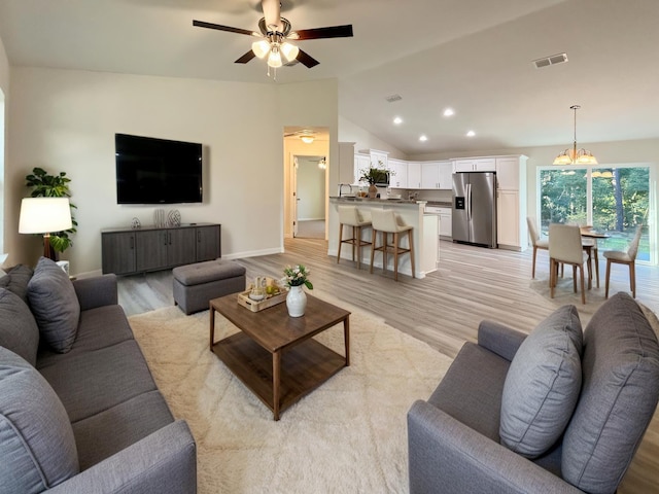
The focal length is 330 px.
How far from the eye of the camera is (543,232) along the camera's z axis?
7.56 meters

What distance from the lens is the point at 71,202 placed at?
4492 millimetres

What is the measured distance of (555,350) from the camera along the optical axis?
1.04 m

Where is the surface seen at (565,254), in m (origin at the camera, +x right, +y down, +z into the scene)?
(2.91, 0.09, 4.03)

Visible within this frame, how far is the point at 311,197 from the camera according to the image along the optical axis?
12.7 metres

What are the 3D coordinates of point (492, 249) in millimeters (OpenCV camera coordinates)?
(3688, 58, 7406)

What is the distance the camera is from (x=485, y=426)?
124 centimetres

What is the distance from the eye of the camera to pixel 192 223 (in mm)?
5516

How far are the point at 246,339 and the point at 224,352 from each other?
0.21m

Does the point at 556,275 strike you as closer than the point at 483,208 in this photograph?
Yes

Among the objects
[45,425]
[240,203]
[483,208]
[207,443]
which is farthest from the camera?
[483,208]

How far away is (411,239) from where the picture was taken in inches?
192

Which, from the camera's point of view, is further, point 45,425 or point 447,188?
point 447,188

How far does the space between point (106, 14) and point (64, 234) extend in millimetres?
2647

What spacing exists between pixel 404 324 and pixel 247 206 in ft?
13.4

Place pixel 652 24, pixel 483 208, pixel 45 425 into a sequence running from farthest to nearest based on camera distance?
pixel 483 208
pixel 652 24
pixel 45 425

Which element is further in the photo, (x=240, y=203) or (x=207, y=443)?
(x=240, y=203)

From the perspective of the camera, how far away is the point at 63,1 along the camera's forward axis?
3070 millimetres

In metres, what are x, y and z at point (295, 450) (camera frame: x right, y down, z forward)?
(-0.17, 1.02, 1.64)

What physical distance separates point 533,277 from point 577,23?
3.22 m

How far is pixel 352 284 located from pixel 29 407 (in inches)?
149

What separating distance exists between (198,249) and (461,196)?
20.0 feet

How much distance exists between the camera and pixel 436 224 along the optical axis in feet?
16.9
